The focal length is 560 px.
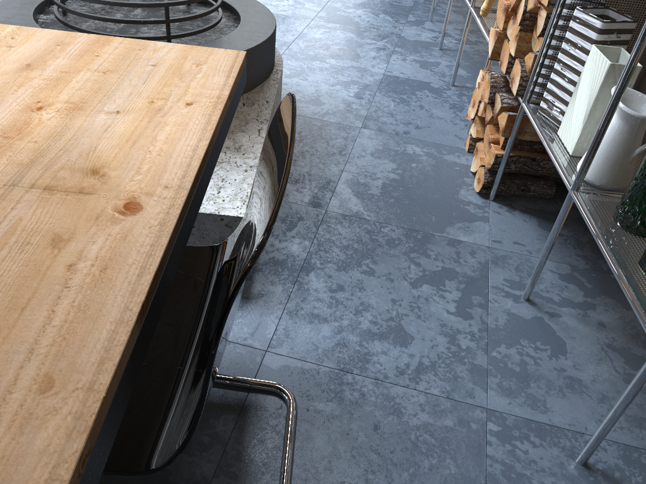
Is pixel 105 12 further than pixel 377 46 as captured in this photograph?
No

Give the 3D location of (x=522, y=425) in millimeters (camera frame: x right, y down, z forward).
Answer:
(508, 469, 1423)

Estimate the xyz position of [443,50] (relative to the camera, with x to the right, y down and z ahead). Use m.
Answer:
(0.77, -1.21, 3.54)

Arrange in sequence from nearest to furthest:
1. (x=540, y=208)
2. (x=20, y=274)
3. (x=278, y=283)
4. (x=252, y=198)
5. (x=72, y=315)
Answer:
(x=72, y=315) < (x=20, y=274) < (x=252, y=198) < (x=278, y=283) < (x=540, y=208)

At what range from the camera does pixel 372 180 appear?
2261mm

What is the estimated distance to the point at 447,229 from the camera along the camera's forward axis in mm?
2049

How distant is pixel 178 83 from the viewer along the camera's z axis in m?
1.11

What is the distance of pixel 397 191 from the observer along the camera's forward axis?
7.26 ft

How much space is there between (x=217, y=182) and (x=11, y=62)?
0.68 metres

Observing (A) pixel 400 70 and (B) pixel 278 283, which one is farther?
(A) pixel 400 70

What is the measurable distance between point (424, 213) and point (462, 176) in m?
0.35

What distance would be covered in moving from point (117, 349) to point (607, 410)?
1.36 meters

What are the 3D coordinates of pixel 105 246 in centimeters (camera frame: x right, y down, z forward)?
(-28, 1, 72)

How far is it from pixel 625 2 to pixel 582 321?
1008mm

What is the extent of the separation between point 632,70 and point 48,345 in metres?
1.35

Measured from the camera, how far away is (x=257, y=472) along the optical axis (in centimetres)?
126

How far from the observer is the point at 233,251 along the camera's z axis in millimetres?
1093

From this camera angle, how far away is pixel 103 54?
1.19 m

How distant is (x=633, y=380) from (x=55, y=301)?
3.64 feet

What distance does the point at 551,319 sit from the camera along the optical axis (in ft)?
5.70

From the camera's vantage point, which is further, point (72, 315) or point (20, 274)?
point (20, 274)

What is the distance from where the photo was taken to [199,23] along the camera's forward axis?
236 cm

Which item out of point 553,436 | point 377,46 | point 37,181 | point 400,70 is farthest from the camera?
point 377,46
